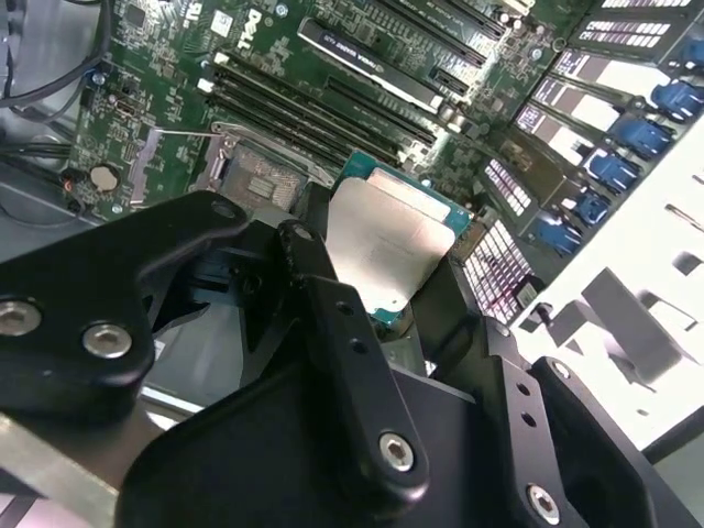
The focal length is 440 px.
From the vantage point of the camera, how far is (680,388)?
1.566 ft

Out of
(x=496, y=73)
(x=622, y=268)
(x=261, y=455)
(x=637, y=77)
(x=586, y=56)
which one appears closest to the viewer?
(x=261, y=455)

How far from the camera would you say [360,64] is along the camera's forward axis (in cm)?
24.0

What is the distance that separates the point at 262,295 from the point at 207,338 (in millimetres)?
239

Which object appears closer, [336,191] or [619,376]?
[336,191]

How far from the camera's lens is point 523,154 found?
0.918 ft

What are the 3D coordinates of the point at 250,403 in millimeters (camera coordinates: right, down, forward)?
(-16, 22, 67)

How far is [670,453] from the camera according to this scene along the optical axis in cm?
176.0

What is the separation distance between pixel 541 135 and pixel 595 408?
219mm

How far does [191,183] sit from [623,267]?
1.269 ft

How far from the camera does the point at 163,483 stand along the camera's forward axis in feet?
0.170

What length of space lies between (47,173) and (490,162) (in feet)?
1.188

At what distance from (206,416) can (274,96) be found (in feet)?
0.948

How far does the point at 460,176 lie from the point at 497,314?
129 millimetres

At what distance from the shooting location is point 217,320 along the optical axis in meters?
0.345

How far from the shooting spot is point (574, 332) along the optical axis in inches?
15.27

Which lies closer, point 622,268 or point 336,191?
point 336,191

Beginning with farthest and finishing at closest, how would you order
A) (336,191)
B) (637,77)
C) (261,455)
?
(637,77) > (336,191) > (261,455)

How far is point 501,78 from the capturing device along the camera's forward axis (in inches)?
12.13

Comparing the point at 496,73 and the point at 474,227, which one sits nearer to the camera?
the point at 496,73

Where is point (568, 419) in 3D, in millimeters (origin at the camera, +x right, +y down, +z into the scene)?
(51, 37, 102)

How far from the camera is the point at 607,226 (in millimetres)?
198

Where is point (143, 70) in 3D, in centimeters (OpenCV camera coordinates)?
(-14.8, -13.6, 30.8)
